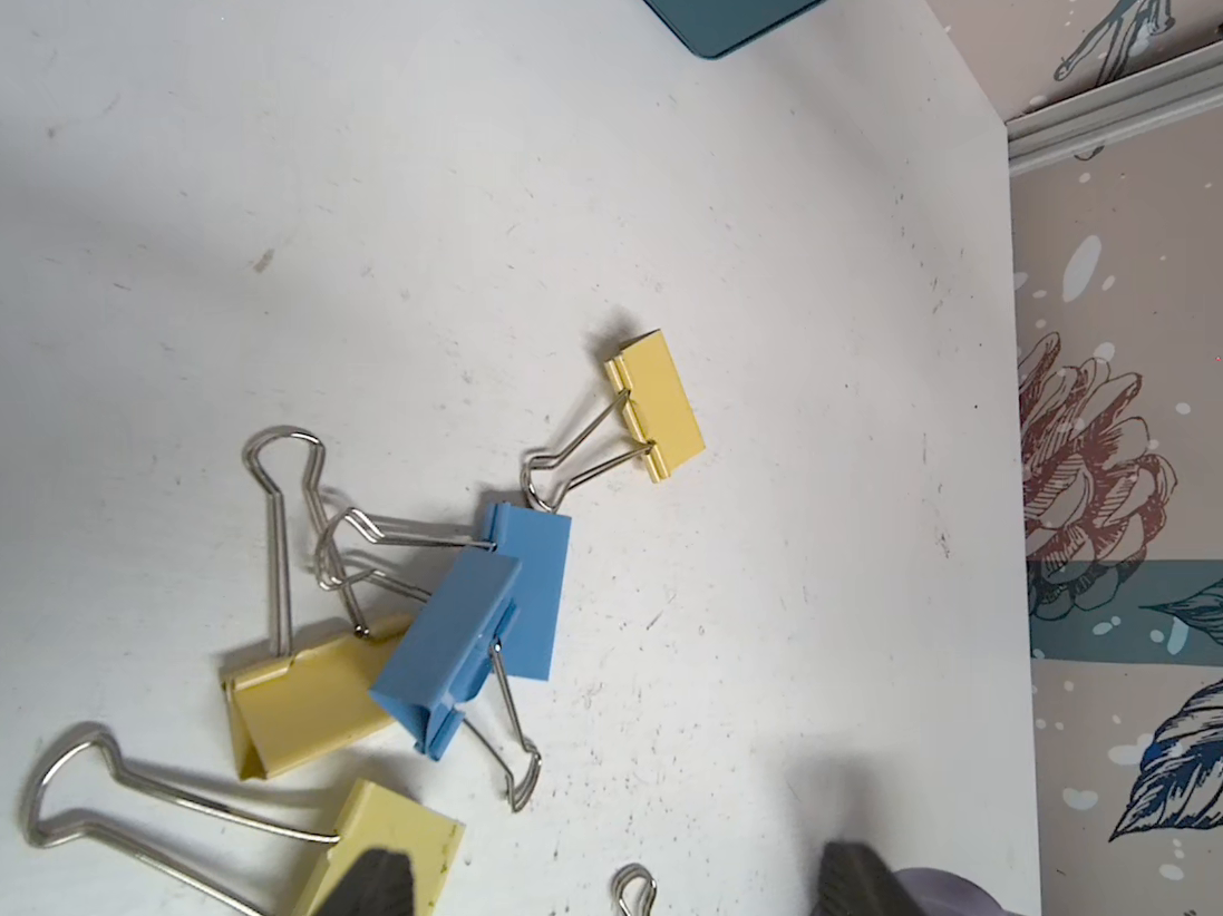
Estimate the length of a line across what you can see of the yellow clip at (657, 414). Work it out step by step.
True span ≈ 5.1 cm
Edges: (631, 343), (678, 468)
Span in pixels = √((678 - 631)² + (468 - 343)²) = 134 px
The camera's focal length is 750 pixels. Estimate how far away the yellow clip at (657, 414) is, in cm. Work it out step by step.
Distance = focal length · true span / span in pixels = 750 · 5.1 / 134 = 28.5 cm
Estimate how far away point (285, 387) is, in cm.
20.8
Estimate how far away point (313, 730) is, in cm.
18.7
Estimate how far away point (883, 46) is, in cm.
55.0
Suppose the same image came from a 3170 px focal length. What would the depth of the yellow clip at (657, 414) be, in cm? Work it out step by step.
Distance = focal length · true span / span in pixels = 3170 · 5.1 / 134 = 120.6 cm
